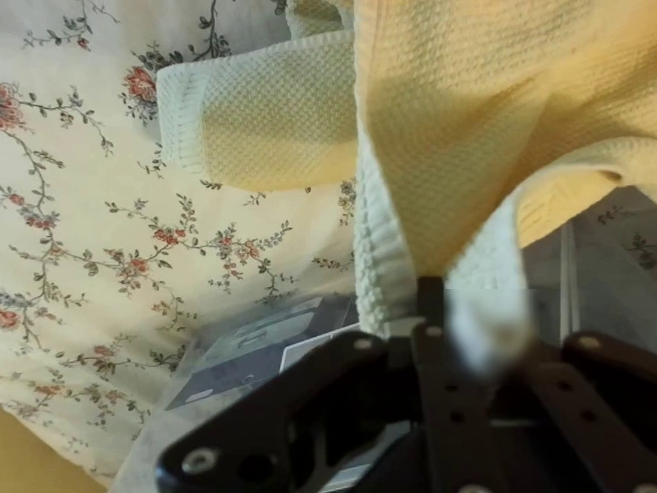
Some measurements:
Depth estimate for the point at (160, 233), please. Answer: It's 528 millimeters away.
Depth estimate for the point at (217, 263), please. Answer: It's 553 millimeters away.
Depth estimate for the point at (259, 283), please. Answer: It's 571 millimeters away.
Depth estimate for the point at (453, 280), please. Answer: It's 162 millimeters away.
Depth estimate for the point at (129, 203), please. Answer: It's 504 millimeters away.
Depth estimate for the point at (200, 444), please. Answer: It's 90 millimeters away.
